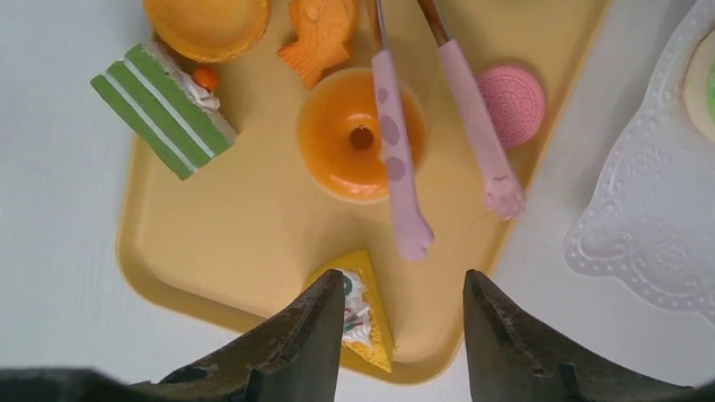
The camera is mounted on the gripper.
<question>If the photo were mistakenly rotated 180 degrees and then flipped top-to-bottom, which side of centre would the pink round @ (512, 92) be on, left or right?
A. right
B. left</question>
<answer>B</answer>
<question>If the pink round were pushed to the right in the image, would it end up nearer the photo's centre?
A. no
B. yes</question>
<answer>A</answer>
